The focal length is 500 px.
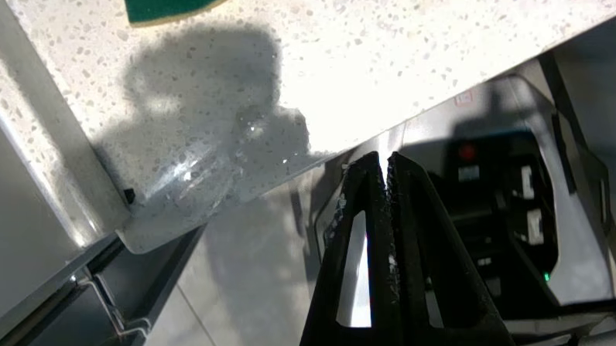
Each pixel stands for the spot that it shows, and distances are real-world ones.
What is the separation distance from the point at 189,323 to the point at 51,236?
3.400 ft

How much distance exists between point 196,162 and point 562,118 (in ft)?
2.963

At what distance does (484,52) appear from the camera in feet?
0.964

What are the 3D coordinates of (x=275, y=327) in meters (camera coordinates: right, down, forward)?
(-0.077, 0.374, 1.205)

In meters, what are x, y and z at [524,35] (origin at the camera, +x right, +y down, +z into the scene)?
(0.129, -0.082, 0.295)

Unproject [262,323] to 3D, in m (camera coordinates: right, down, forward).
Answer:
(-0.107, 0.364, 1.204)

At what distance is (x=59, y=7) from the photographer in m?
0.279

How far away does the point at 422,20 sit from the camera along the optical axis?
0.289m

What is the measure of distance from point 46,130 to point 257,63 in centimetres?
11.1

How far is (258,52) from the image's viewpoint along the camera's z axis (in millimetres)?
286

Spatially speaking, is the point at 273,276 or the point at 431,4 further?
the point at 273,276

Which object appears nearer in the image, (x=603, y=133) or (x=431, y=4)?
(x=431, y=4)

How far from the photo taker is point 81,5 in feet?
0.916

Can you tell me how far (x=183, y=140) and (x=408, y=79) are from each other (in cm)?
13.4

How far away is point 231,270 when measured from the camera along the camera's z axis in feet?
3.925

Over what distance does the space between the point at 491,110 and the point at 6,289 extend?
3.052 ft

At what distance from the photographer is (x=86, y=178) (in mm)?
259

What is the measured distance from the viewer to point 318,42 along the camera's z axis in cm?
28.6

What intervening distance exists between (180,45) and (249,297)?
98.9cm

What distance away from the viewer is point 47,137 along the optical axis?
9.70 inches

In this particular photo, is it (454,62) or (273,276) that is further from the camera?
(273,276)
